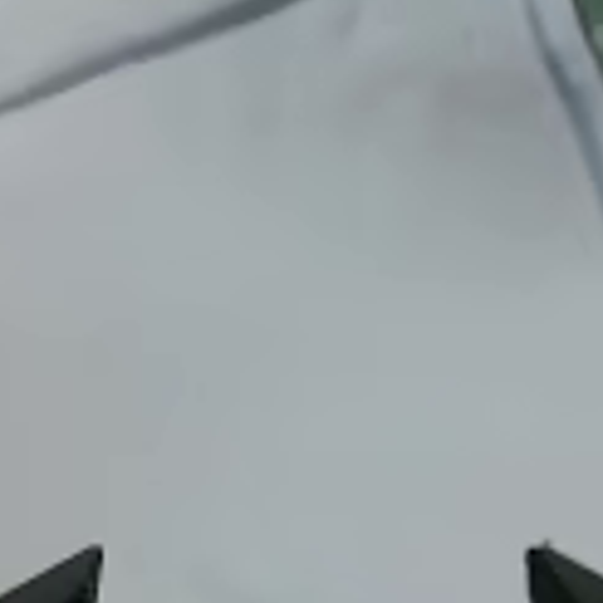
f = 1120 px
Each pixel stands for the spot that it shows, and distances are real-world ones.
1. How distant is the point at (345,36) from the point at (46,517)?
I get 7.5 inches.
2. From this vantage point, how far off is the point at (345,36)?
Close to 10.0 inches.
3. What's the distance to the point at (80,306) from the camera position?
About 12.8 inches.
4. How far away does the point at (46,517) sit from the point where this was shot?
It's about 14.1 inches away.
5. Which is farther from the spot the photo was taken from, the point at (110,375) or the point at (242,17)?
The point at (110,375) is farther.
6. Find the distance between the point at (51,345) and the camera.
The depth is 13.3 inches.
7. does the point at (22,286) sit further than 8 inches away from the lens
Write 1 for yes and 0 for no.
1
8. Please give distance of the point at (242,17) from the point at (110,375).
~4.5 inches
